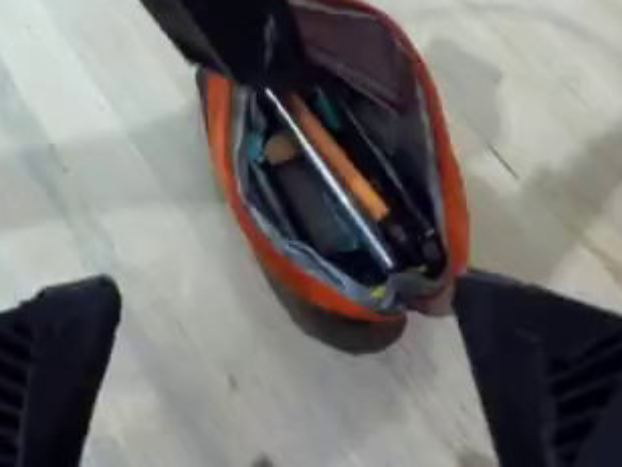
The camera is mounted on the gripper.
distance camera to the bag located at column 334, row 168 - 0.419 meters
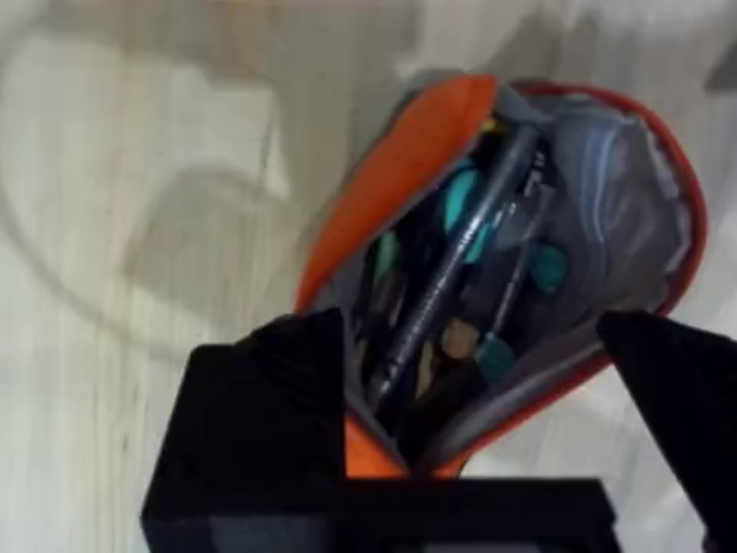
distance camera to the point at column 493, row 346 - 0.275 meters
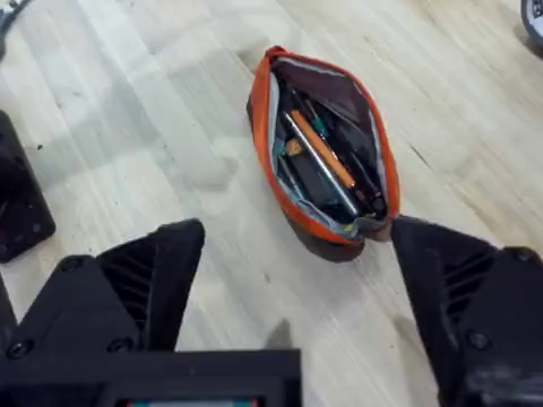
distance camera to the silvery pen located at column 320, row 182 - 0.413 meters
